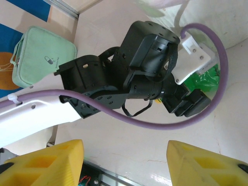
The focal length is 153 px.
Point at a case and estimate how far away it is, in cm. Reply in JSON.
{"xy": [40, 58], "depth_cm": 62.1}
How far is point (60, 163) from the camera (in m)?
0.064
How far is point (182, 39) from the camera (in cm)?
23.5
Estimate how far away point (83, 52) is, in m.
0.727
